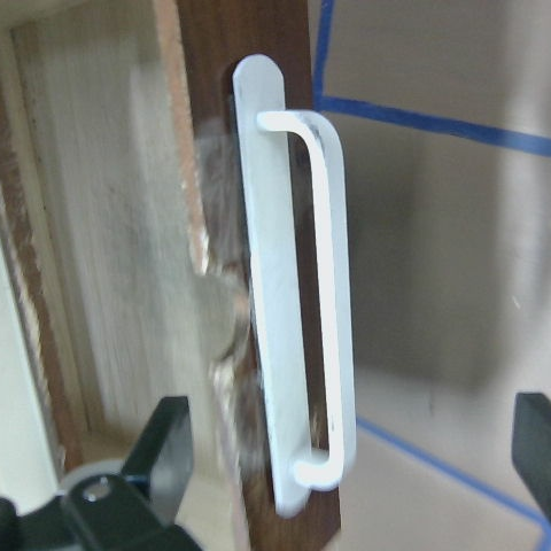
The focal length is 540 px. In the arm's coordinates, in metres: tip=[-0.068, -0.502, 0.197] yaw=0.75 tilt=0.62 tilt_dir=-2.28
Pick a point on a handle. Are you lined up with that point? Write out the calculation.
Handle: pixel (304, 470)
Going straight down, the gripper lands at: (535, 263)
Offset right in the image ≈ -0.050 m
Offset up in the image ≈ -0.067 m
Image right, in the arm's axes = (cos(yaw), sin(yaw)) = (cos(0.75), sin(0.75)) = (0.732, 0.682)
Image up, in the arm's axes = (-sin(yaw), cos(yaw)) = (-0.682, 0.732)
Move = offset right · image right + offset up · image up = -0.050 · (0.732, 0.682) + (-0.067) · (-0.682, 0.732) = (0.009, -0.083) m
Goal = tip + move = (-0.068, -0.502) + (0.009, -0.083) = (-0.059, -0.585) m
Length of the move = √(0.009² + (-0.083)²) = 0.083 m
Lined up (within 0.02 m)? 0.083 ≥ 0.02, so no
